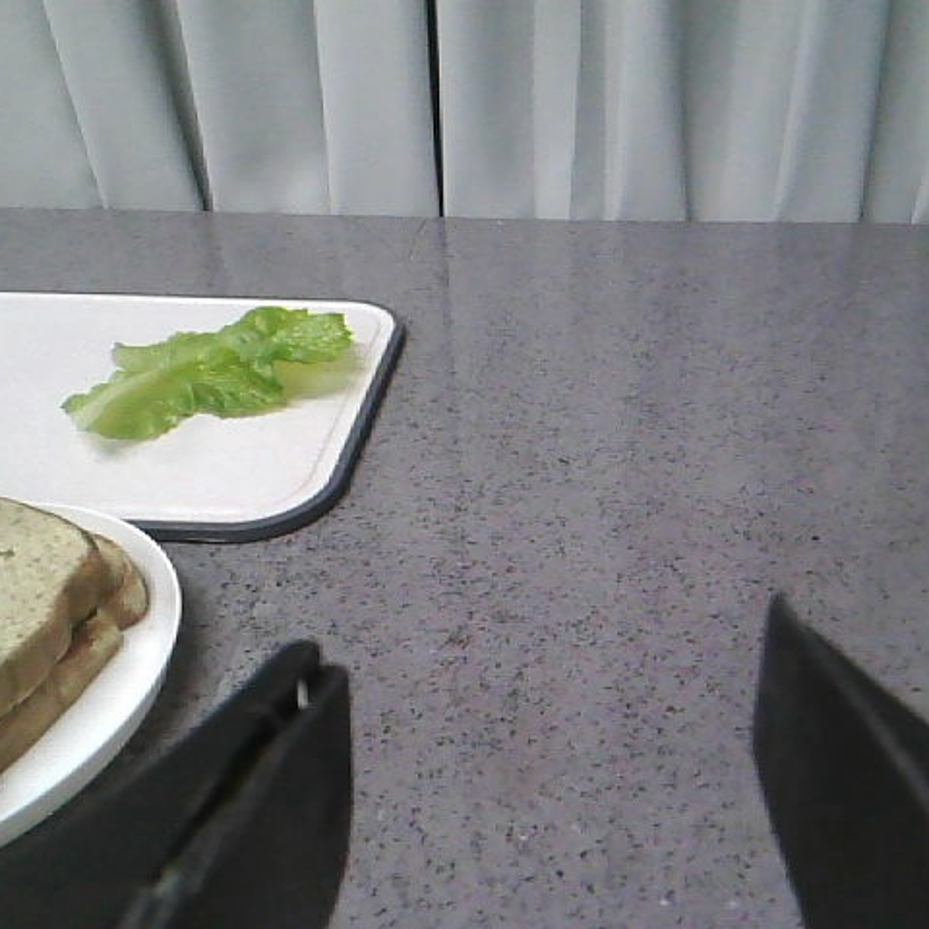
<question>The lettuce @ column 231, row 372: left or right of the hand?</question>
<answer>Left</answer>
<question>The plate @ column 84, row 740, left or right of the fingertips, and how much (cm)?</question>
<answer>15.4 centimetres left</answer>
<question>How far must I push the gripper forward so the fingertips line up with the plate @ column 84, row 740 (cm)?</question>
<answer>17.0 centimetres</answer>
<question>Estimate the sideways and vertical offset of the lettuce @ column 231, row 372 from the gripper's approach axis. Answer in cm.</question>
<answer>16.5 centimetres left; 7.4 centimetres down</answer>
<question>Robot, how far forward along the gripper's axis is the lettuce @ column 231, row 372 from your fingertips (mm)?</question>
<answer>394 millimetres</answer>
